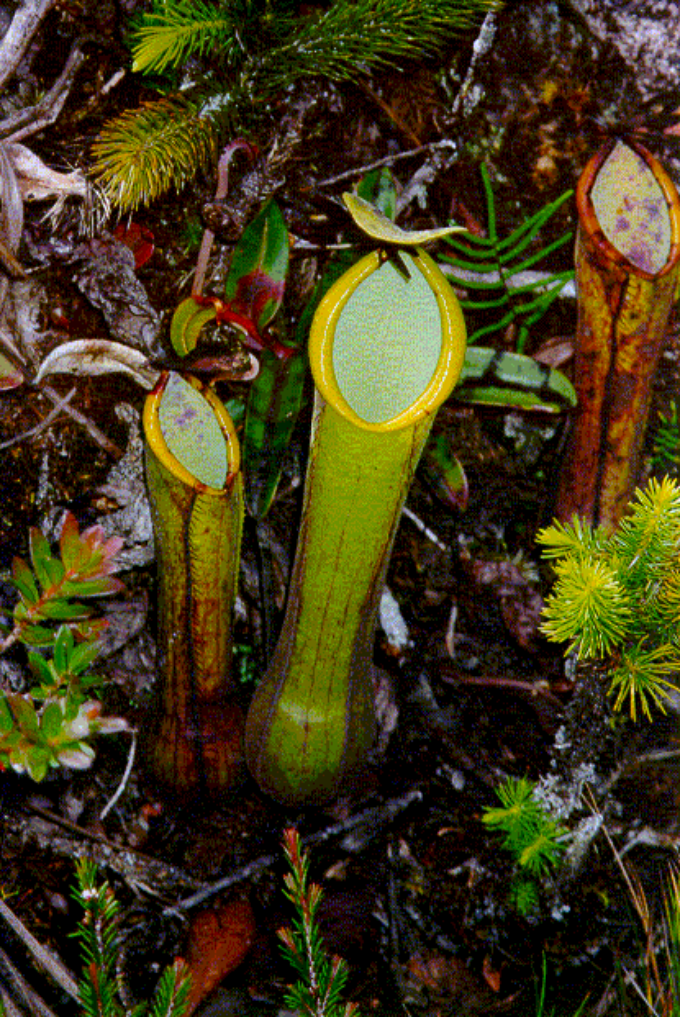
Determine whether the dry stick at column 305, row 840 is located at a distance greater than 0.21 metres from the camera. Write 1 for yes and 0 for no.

1

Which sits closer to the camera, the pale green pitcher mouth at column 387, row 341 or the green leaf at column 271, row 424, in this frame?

The pale green pitcher mouth.

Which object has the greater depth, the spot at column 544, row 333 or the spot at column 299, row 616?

The spot at column 544, row 333.

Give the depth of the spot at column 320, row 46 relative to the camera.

About 0.310 metres.

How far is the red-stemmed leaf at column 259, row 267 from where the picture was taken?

About 0.335 metres.

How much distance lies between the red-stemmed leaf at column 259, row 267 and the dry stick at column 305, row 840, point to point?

About 0.174 metres.

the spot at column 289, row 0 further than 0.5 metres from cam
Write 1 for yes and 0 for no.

0

